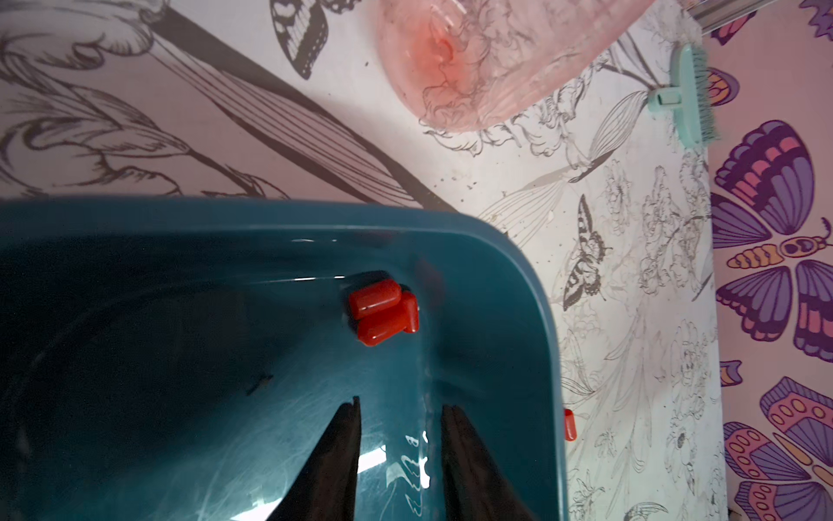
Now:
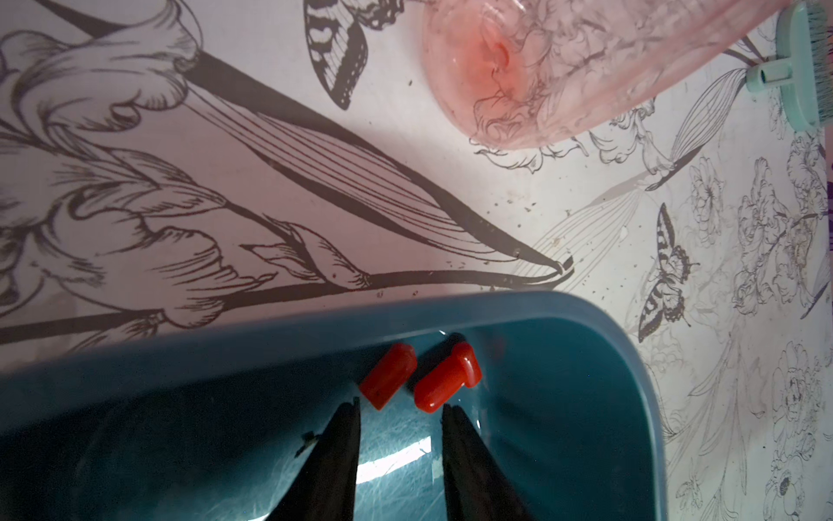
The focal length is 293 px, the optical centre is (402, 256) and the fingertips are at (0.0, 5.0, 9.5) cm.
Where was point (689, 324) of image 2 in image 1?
[604, 298]
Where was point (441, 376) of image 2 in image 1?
[385, 317]
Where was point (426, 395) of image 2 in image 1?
[368, 329]
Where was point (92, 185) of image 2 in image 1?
[50, 118]
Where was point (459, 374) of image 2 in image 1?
[401, 316]
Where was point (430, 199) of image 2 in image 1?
[383, 168]
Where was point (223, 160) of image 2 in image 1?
[187, 111]
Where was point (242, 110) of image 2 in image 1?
[207, 66]
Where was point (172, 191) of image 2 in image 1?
[134, 133]
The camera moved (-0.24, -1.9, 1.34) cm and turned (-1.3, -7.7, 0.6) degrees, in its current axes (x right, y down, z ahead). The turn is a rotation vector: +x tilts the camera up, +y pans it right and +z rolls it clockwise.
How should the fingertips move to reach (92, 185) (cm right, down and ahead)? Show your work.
Same point in image 1: (50, 118)
Lens distortion: small
Without the rotation = (50, 118) rotated by (1.3, 7.7, -0.6) degrees = (129, 132)
Shift in y = 132 - 185 = -53 px
Pixels from centre = 132 - 256 = -124 px
Depth = (focal length * move down - pixels from centre * move ahead) / shift = (293 * (-1.9) - (-124) * 1.34) / (-53) = (-556.7 - (-166.16)) / (-53) = -390.54 / (-53) = 7.4 cm
Right of the camera = (x - centre x) * depth / focal length = (92 - 402) * 7.4 / 293 = -7.8 cm
Down from the camera = (y - centre y) * depth / focal length = (185 - 256) * 7.4 / 293 = -1.8 cm
Offset = (right, down, depth) - fingertips = (-7.8, -1.8, 7.4) - (0.0, 5.0, 9.5) = (-7.8, -6.8, -2.1) cm
Between the fingers? no
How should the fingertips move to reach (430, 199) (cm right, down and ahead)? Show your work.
Same point in image 1: (383, 168)
Lens distortion: small
Without the rotation = (383, 168) rotated by (1.3, 7.7, -0.6) degrees = (421, 161)
Shift in y = 161 - 199 = -38 px
Pixels from centre = 161 - 256 = -95 px
Depth = (focal length * move down - pixels from centre * move ahead) / shift = (293 * (-1.9) - (-95) * 1.34) / (-38) = (-556.7 - (-127.3)) / (-38) = -429.4 / (-38) = 11.3 cm
Right of the camera = (x - centre x) * depth / focal length = (430 - 402) * 11.3 / 293 = 1.1 cm
Down from the camera = (y - centre y) * depth / focal length = (199 - 256) * 11.3 / 293 = -2.2 cm
Offset = (right, down, depth) - fingertips = (1.1, -2.2, 11.3) - (0.0, 5.0, 9.5) = (1.1, -7.2, 1.8) cm
Between the fingers? no
